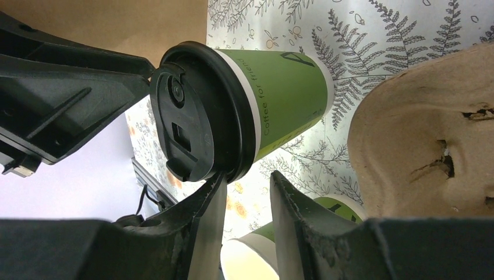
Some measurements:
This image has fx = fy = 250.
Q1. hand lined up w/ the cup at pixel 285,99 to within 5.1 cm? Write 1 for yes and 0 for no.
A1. 1

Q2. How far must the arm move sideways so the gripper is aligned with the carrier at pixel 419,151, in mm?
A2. right: 92

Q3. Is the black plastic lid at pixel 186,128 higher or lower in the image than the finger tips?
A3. higher

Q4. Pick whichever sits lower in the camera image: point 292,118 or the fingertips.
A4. the fingertips

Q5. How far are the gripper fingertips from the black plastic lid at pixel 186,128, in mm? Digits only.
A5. 44

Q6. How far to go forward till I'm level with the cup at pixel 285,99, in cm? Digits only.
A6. 3

